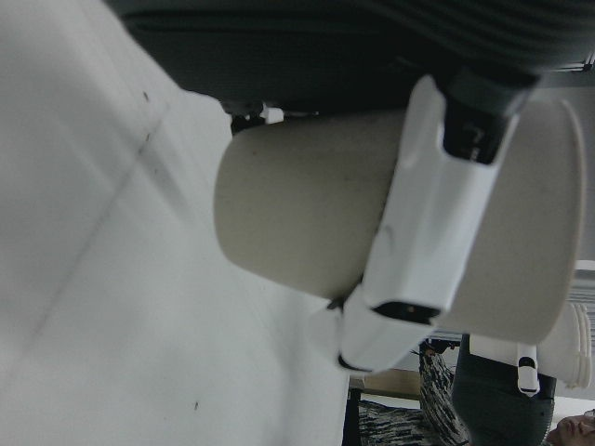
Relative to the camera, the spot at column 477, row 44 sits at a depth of 83 millimetres.
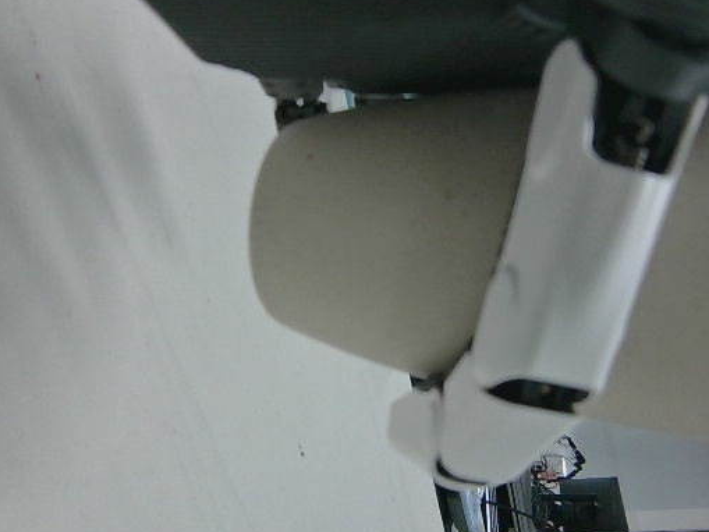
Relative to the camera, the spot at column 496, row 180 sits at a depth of 123 millimetres.
